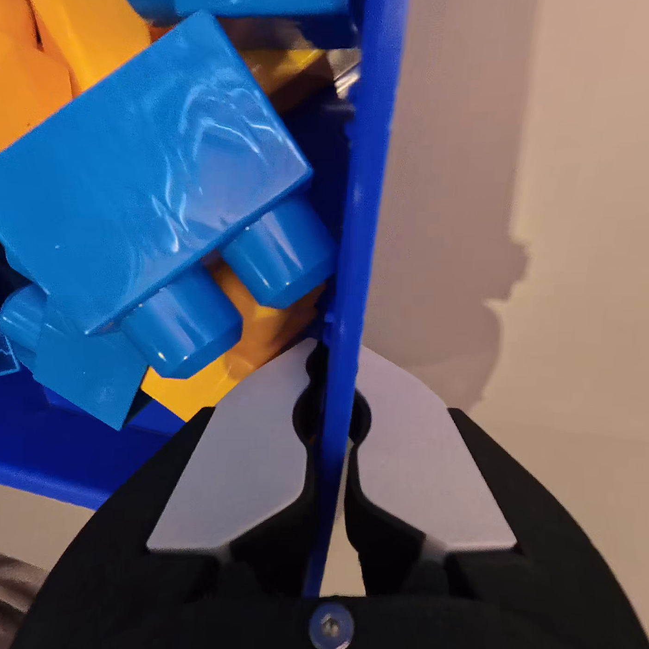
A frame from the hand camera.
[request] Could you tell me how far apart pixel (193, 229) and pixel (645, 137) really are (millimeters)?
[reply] 146
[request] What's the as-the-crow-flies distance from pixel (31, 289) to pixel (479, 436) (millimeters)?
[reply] 164
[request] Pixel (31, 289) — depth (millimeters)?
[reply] 147
